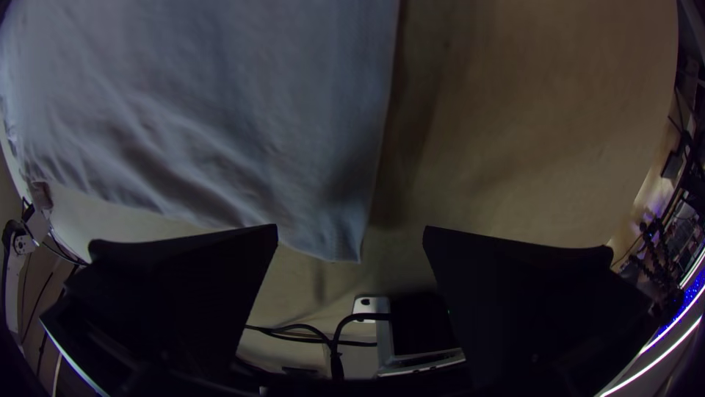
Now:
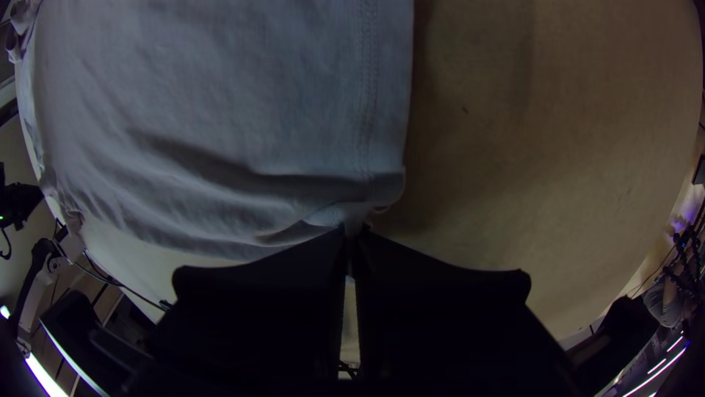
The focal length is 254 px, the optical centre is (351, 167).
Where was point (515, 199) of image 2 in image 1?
[493, 141]
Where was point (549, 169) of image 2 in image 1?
[525, 115]
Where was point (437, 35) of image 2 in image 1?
out of view
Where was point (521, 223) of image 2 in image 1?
[498, 168]
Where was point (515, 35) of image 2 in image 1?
out of view
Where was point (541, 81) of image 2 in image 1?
[517, 31]
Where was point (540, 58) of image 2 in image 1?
[516, 11]
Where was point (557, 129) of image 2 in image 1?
[532, 77]
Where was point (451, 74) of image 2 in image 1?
[436, 13]
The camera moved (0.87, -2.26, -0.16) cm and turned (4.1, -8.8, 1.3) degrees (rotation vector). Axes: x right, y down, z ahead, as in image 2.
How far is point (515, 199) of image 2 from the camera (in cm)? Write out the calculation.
Same point in image 1: (493, 141)
Lens distortion: too large to triangulate
Depth by eye ≈ 10.3 cm
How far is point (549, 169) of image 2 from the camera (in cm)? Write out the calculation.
Same point in image 1: (525, 115)
Lens distortion: too large to triangulate
Depth by eye ≈ 9.3 cm
